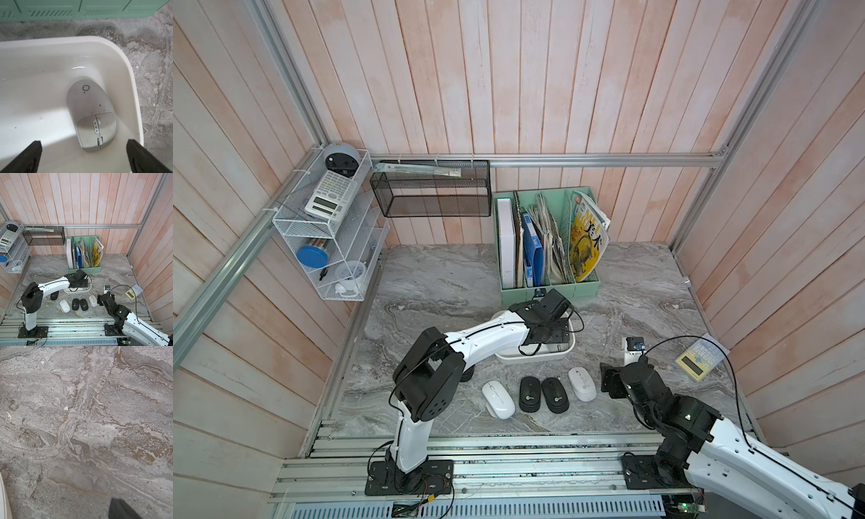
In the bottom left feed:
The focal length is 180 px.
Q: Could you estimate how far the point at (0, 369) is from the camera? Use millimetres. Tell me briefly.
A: The camera sees the point at (0, 369) at a depth of 252 mm.
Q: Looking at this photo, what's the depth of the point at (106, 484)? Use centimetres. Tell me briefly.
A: The z-distance from the camera to the point at (106, 484) is 22.3 cm.
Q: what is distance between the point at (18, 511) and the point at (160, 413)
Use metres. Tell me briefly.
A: The distance from the point at (18, 511) to the point at (160, 413) is 0.215 m.
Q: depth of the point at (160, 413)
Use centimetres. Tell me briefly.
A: The camera sees the point at (160, 413) at a depth of 26.4 cm.
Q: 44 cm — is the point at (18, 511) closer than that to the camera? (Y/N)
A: Y
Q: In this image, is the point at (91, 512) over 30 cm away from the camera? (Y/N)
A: N
